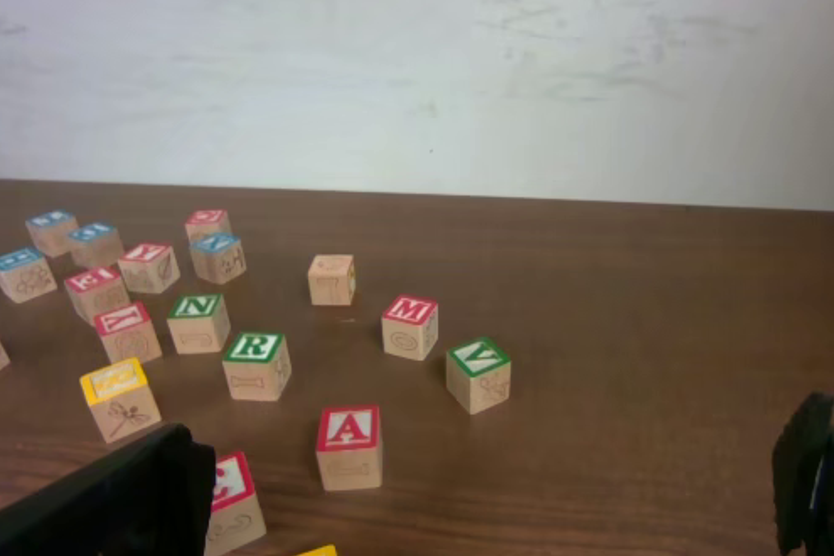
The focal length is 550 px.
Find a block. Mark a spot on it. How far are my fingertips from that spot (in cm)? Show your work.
Where the fingertips would meet: pixel (464, 459), depth: about 9.5 cm
Block: pixel (117, 388), depth: about 30.8 cm
Forward = object depth - fingertip depth = 30.8 - 9.5 = 21.3 cm
Right of the fingertips: about -19.7 cm
Down from the fingertips: about 3.9 cm
Distance = sqrt(forward^2 + right^2 + down^2) = sqrt(21.3^2 + (-19.7)^2 + 3.9^2) = 29.3 cm
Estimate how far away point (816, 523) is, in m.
0.08
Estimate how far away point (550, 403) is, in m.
0.34
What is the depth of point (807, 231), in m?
0.56
